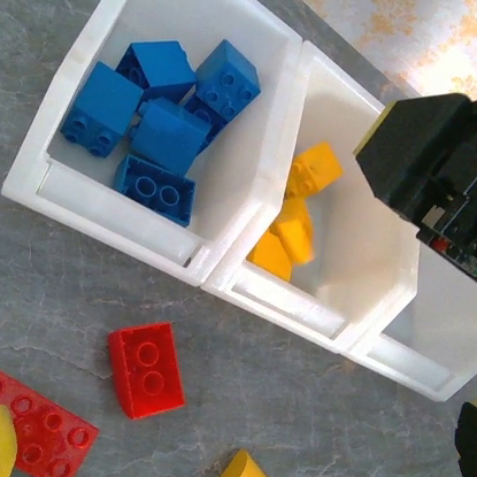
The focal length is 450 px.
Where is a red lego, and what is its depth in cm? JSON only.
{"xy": [146, 375], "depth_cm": 24.6}
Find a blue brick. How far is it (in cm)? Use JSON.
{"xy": [154, 187], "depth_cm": 27.6}
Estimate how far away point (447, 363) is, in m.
0.372
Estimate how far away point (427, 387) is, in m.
0.358
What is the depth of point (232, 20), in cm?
29.9
